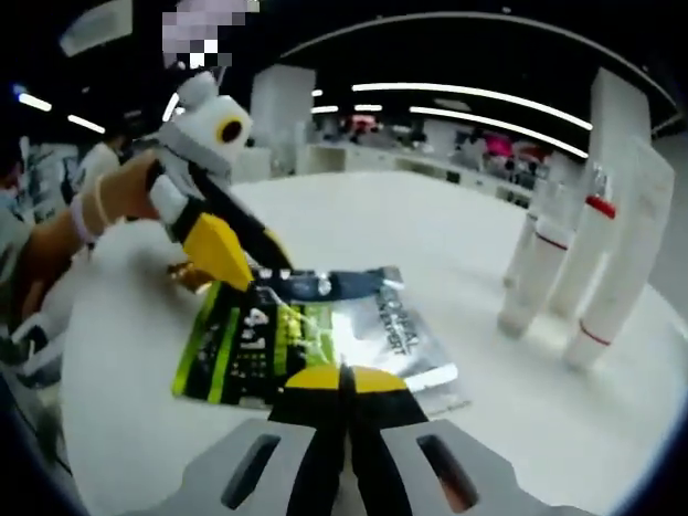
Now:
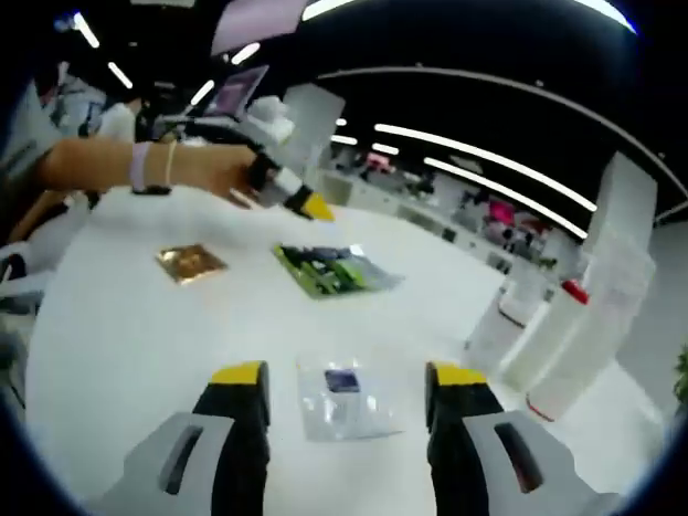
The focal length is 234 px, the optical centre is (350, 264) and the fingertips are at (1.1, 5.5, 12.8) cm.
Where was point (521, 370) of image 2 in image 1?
[566, 297]
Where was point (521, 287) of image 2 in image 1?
[555, 207]
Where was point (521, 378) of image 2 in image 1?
[567, 305]
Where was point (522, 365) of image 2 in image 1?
[566, 291]
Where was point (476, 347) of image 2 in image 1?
[523, 279]
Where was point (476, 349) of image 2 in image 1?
[524, 281]
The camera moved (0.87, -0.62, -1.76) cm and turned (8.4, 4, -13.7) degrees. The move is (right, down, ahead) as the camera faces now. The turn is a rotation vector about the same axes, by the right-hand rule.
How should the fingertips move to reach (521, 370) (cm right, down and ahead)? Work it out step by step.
Match in image 1: (566, 297)
Lens distortion: too large to triangulate
Depth by eye ≈ 19.0 cm
Right of the camera ≈ 19.2 cm
Down from the camera ≈ 12.0 cm
From the fingertips = (right, down, depth) - fingertips = (19.2, 12.0, 19.0) - (1.1, 5.5, 12.8) = (18.1, 6.5, 6.2) cm
Between the fingers? no
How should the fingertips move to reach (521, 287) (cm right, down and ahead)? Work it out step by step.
Match in image 1: (555, 207)
Lens distortion: too large to triangulate
Depth by eye ≈ 14.1 cm
Right of the camera ≈ 12.8 cm
Down from the camera ≈ 1.8 cm
From the fingertips = (right, down, depth) - fingertips = (12.8, 1.8, 14.1) - (1.1, 5.5, 12.8) = (11.7, -3.7, 1.3) cm
Between the fingers? no
